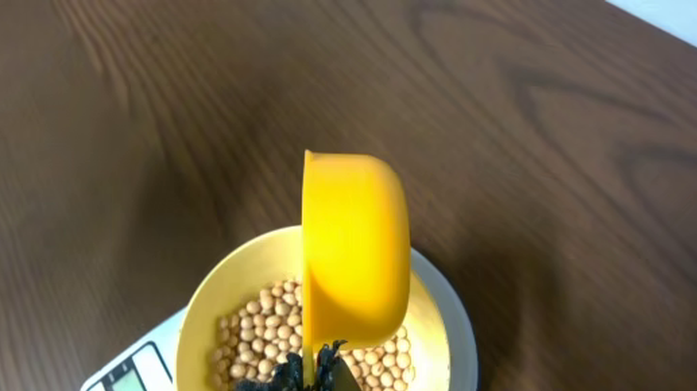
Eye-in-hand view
I'd like the real length of the bright yellow scoop, please. ~5.6 centimeters
Work out whether the bowl or the bright yellow scoop is the more distant one. the bowl
Measure how far the bowl at (266, 262) and the bright yellow scoop at (355, 211) are from each other. ~11.2 centimeters
